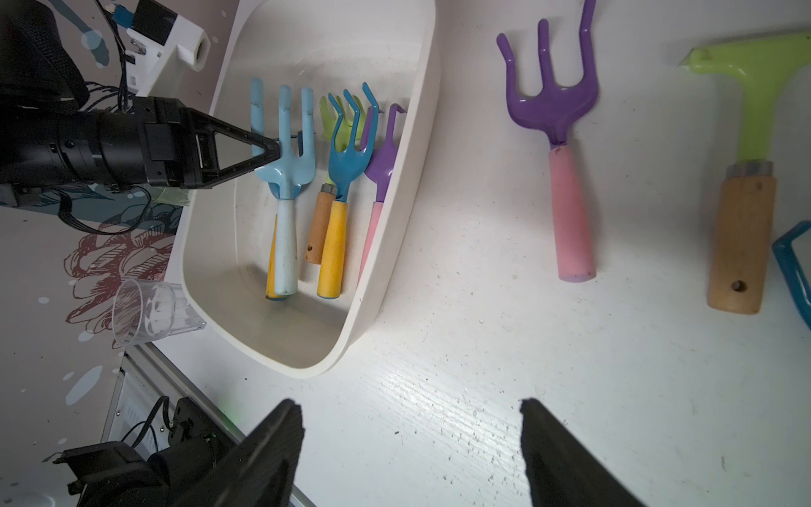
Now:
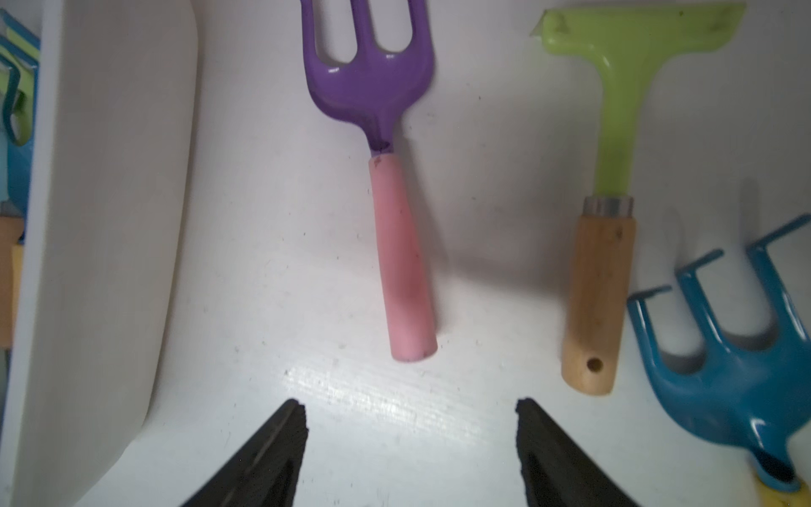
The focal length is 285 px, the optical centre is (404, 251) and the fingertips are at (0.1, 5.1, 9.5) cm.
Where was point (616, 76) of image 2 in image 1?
[754, 83]
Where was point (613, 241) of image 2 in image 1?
[753, 192]
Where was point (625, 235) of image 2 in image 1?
[765, 188]
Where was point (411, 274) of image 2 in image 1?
[578, 220]
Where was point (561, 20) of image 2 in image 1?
[705, 52]
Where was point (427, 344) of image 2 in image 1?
[590, 268]
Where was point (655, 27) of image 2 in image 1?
[787, 48]
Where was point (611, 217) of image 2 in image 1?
[752, 175]
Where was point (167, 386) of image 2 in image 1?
[390, 298]
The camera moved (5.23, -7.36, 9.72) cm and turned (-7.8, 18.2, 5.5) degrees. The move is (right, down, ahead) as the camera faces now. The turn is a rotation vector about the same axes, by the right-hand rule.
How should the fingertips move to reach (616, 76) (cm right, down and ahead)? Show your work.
In image 1: (754, 83)
Lens distortion: small
Corrected for the turn = (754, 83) rotated by (7.8, -18.2, -5.5) degrees = (590, 56)
Shift in x = 590 - 616 = -26 px
Pixels from centre = 590 - 404 = 186 px
Depth = (focal length * move right - pixels from centre * move ahead) / shift = (285 * 5.23 - 186 * 9.72) / (-26) = (1490.55 - 1807.92) / (-26) = -317.37 / (-26) = 12.2 cm
Right of the camera: about 9.1 cm
Down from the camera: about -7.0 cm
From the fingertips = (right, down, depth) - fingertips = (9.1, -7.0, 12.2) - (0.1, 5.1, 9.5) = (9.0, -12.1, 2.7) cm
Between the fingers? no
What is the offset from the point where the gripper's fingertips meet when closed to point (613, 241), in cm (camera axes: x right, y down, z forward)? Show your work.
In image 1: (753, 192)
Lens distortion: small
Corrected for the turn = (753, 192) rotated by (7.8, -18.2, -5.5) degrees = (587, 148)
Shift in y = 148 - 241 = -93 px
Pixels from centre = 148 - 251 = -103 px
Depth = (focal length * move down - pixels from centre * move ahead) / shift = (285 * (-7.36) - (-103) * 9.72) / (-93) = (-2097.6 - (-1001.16)) / (-93) = -1096.44 / (-93) = 11.8 cm
Right of the camera = (x - centre x) * depth / focal length = (613 - 404) * 11.8 / 285 = 8.7 cm
Down from the camera = (y - centre y) * depth / focal length = (241 - 251) * 11.8 / 285 = -0.4 cm
From the fingertips = (right, down, depth) - fingertips = (8.7, -0.4, 11.8) - (0.1, 5.1, 9.5) = (8.6, -5.5, 2.3) cm
Between the fingers? no
